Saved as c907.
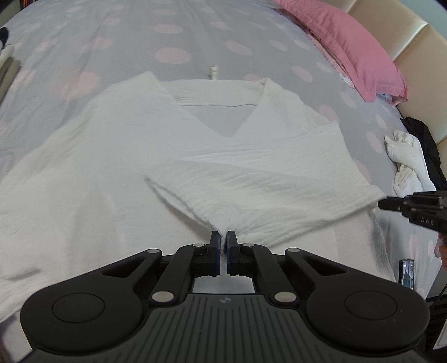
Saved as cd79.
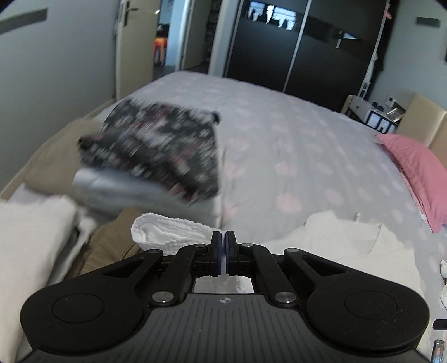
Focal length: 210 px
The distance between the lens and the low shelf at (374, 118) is 142.5 centimetres.
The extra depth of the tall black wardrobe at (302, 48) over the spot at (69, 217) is 155.4 centimetres.
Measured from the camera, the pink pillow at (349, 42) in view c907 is 57.7 centimetres away.
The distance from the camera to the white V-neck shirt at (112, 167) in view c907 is 21.4 centimetres.
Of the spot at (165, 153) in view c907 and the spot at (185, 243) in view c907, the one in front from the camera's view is the spot at (185, 243) in view c907.
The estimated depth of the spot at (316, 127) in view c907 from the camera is 36.6 centimetres.
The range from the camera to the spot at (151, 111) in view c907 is 26.4 centimetres.
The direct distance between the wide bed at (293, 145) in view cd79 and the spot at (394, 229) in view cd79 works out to 50.1 centimetres.
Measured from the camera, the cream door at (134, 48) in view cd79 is 160.5 centimetres away.
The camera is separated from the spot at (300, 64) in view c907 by 50.0 centimetres.
